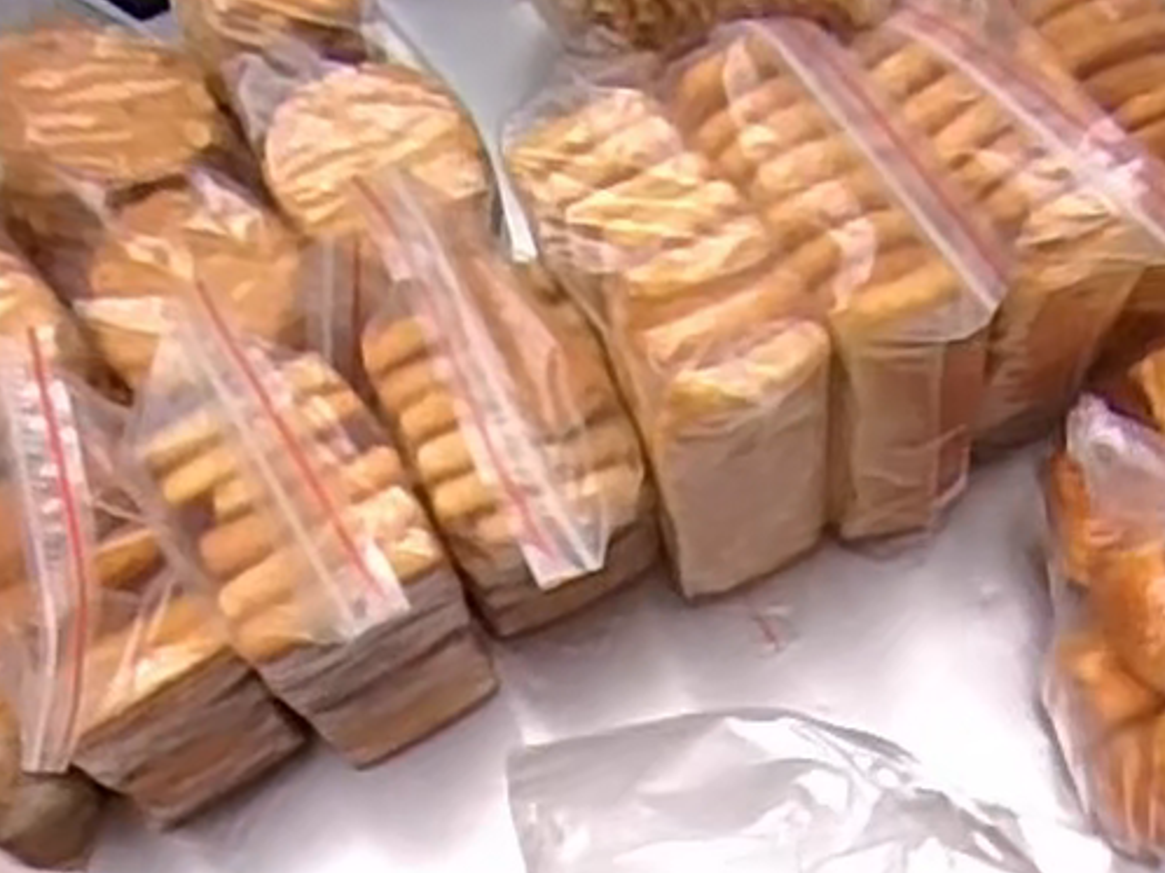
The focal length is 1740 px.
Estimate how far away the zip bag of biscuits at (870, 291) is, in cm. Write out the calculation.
Edges: (734, 22), (934, 524)
True size ≈ 20.2 cm
Size in the image = √((934 - 734)² + (524 - 22)²) = 540 px
Depth = focal length × true size / size in the image = 1740 × 20.2 / 540 = 65.1 cm
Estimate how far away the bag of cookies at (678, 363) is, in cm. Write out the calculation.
Edges: (592, 84), (791, 562)
True size ≈ 19.2 cm
Size in the image = √((791 - 592)² + (562 - 84)²) = 518 px
Depth = focal length × true size / size in the image = 1740 × 19.2 / 518 = 64.5 cm
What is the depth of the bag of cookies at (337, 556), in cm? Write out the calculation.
Edges: (184, 290), (441, 730)
True size ≈ 18.8 cm
Size in the image = √((441 - 184)² + (730 - 290)²) = 510 px
Depth = focal length × true size / size in the image = 1740 × 18.8 / 510 = 64.1 cm
